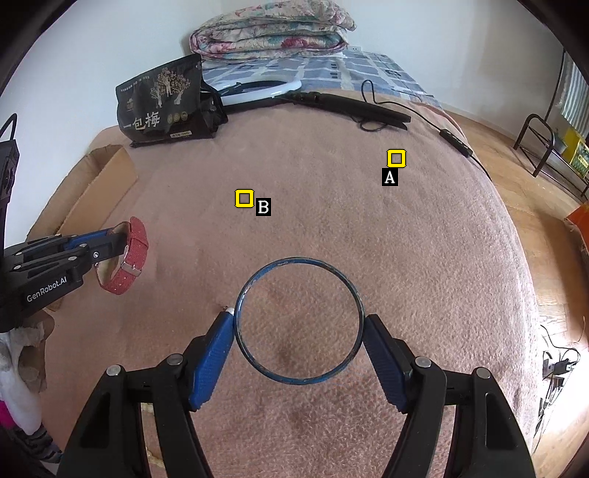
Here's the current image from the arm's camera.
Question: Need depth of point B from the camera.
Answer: ~232 mm

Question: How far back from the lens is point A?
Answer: ~260 mm

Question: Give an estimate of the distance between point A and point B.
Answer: ~202 mm

